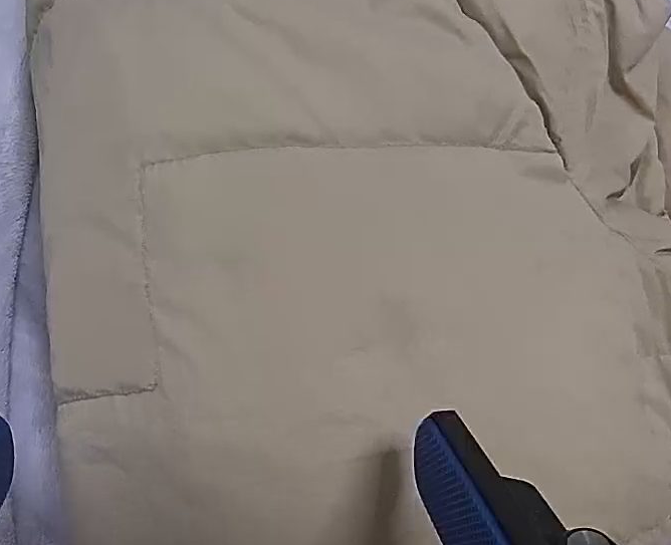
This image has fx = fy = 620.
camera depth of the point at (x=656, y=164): 9.6 in
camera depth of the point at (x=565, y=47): 8.0 in
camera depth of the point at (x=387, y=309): 6.4 in
